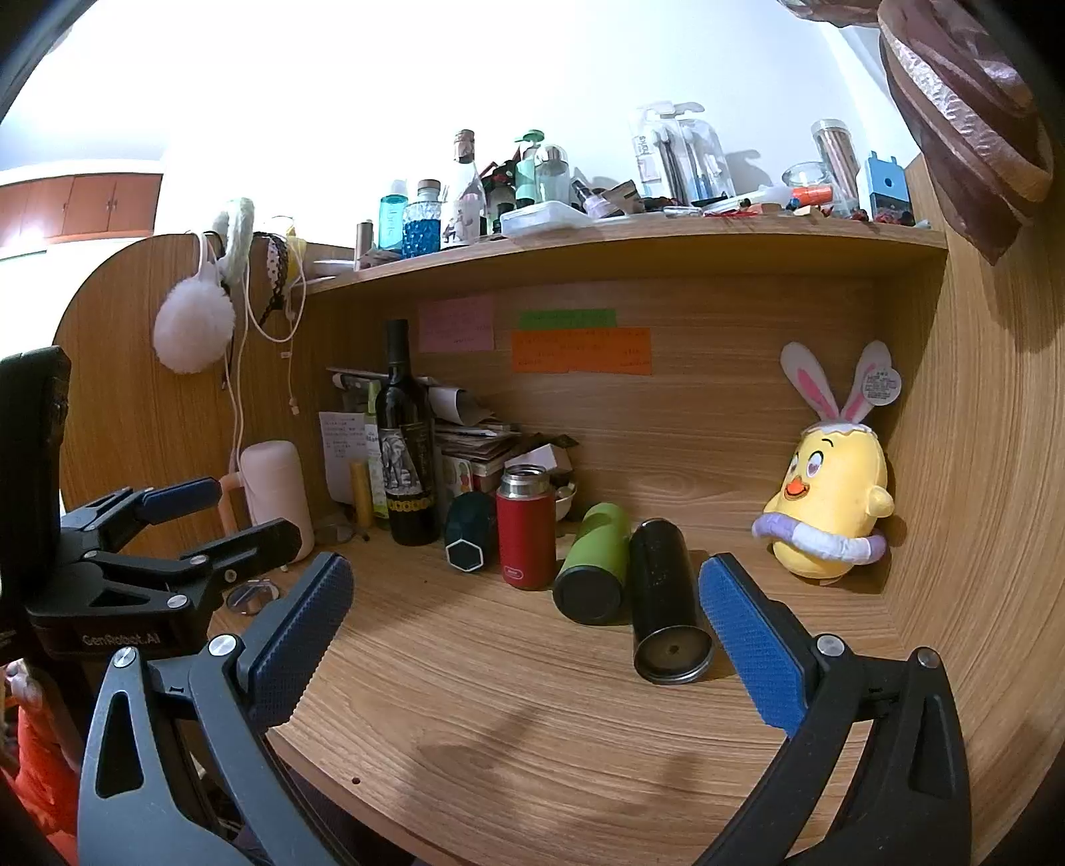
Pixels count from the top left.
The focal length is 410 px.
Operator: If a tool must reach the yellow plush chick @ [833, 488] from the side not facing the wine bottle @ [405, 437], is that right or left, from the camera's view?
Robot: Right
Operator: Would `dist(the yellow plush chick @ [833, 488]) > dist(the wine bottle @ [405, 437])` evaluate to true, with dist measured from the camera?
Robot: No
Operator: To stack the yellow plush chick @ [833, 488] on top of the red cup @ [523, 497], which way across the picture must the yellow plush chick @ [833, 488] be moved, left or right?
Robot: Left
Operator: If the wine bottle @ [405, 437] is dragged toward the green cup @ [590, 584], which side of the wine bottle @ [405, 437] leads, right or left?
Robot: Right
